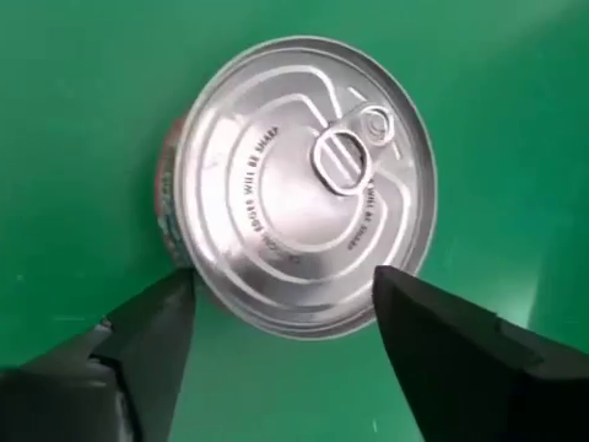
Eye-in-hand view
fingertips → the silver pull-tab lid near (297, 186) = 2.8 centimeters
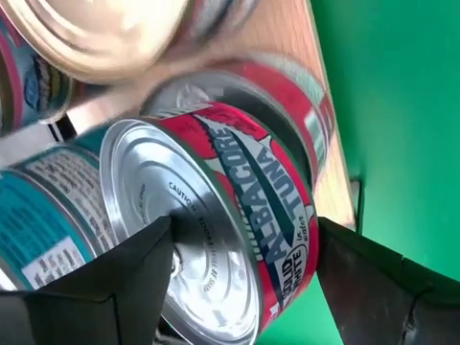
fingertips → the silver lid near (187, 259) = 2.3 centimeters
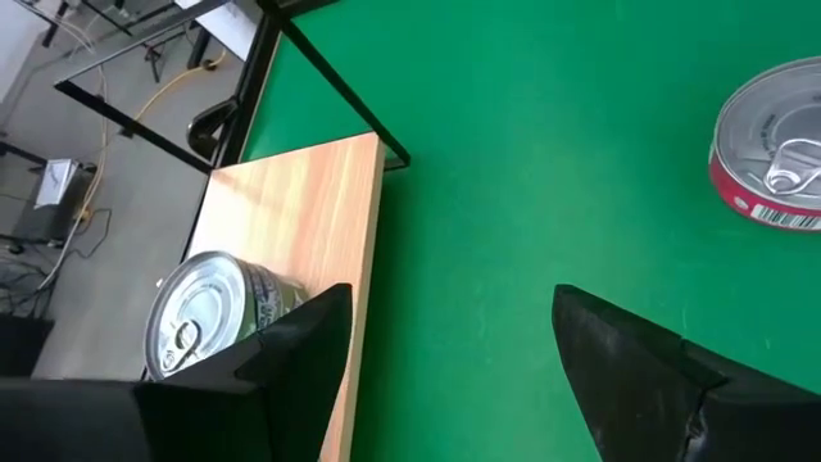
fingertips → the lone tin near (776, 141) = 20.7 centimeters
